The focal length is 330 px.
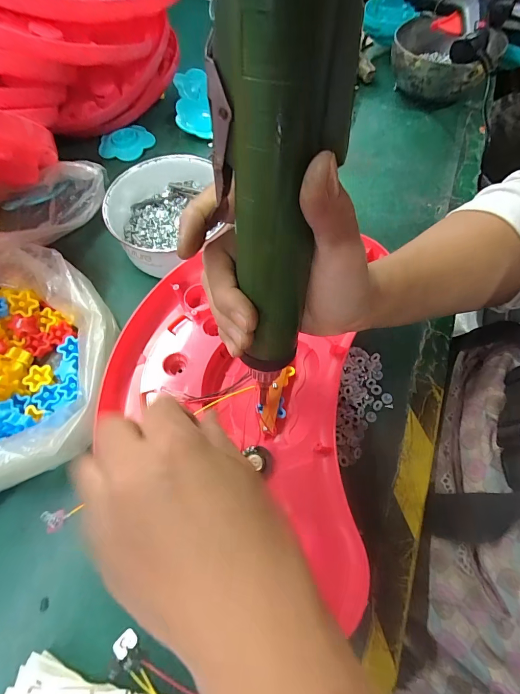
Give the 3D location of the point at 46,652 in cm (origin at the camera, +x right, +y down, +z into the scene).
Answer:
(-15.2, 21.7, 23.7)

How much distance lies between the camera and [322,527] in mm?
240

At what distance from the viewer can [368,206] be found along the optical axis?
0.44 metres

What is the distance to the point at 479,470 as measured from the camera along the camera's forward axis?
25.3cm

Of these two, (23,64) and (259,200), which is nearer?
(259,200)

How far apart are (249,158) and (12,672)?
36.0 centimetres

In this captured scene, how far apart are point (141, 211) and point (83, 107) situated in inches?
7.27

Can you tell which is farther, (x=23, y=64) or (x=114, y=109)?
(x=114, y=109)

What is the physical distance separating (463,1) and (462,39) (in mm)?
61

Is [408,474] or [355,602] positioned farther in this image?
[408,474]

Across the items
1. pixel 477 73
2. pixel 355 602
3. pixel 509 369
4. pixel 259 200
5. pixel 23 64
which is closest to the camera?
pixel 259 200

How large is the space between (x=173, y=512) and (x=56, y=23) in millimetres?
499

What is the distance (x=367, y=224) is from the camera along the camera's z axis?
1.387 feet

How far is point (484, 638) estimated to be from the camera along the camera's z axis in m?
0.24

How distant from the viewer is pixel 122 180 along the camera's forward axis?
0.37m

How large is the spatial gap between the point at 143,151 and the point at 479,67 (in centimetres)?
46.7

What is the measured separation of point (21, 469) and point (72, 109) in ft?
1.48

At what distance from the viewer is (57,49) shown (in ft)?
1.13

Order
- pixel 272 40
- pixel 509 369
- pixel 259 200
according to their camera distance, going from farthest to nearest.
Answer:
pixel 509 369 > pixel 259 200 > pixel 272 40

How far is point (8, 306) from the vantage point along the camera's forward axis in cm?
33.2

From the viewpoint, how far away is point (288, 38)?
11.5 centimetres

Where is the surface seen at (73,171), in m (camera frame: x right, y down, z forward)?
(-0.215, -0.203, 0.386)

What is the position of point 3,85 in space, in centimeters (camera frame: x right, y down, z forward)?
(-26.4, -26.9, 34.3)
